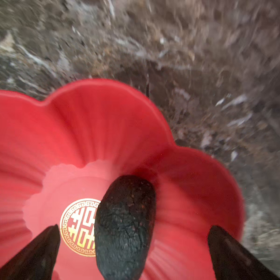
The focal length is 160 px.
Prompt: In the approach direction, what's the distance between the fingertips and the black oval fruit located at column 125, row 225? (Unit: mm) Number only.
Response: 9

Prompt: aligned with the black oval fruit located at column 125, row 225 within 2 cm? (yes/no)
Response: yes

